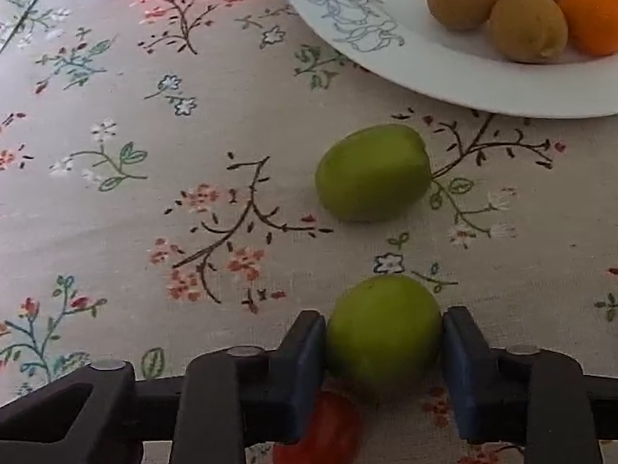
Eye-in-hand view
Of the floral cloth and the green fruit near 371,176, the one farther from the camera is the floral cloth.
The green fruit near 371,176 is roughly 34 mm across.
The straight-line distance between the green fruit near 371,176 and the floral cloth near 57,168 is 121 mm.
